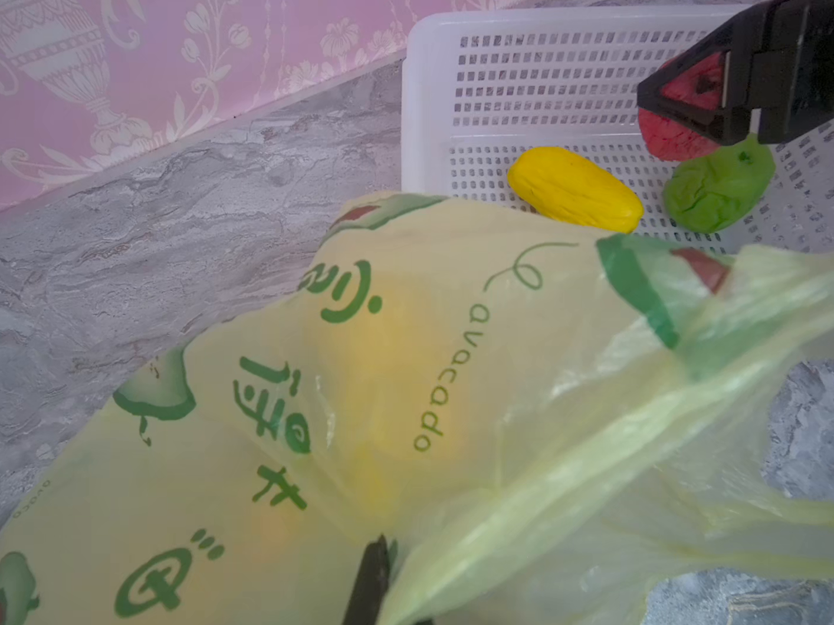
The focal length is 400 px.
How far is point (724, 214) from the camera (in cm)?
34.2
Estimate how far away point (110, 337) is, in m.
0.365
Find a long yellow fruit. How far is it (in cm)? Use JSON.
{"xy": [556, 180], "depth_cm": 35.6}
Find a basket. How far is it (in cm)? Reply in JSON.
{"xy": [517, 79], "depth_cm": 41.2}
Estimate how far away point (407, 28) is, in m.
0.518
